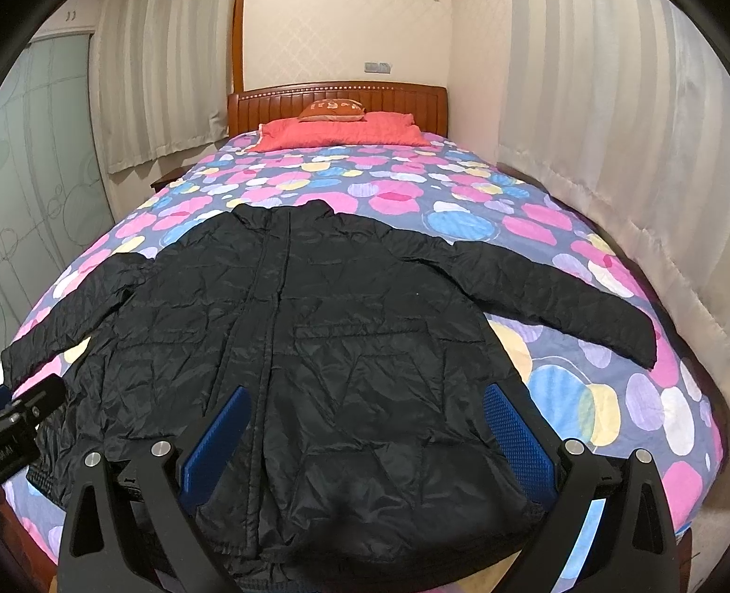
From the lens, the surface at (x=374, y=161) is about 95.6 centimetres away.
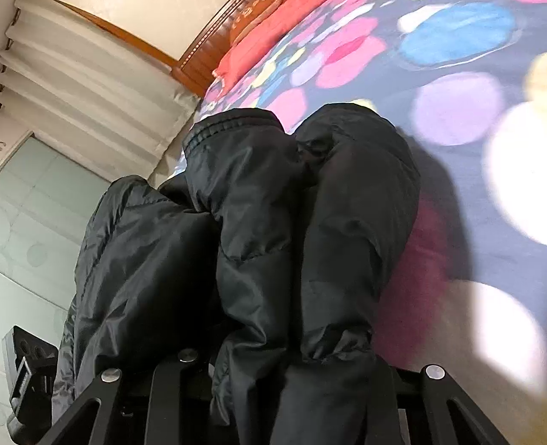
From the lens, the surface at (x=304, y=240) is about 8.4 centimetres away.
